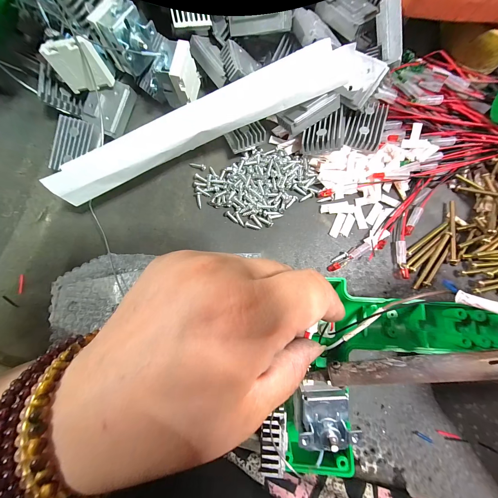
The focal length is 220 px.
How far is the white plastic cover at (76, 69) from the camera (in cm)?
17.1
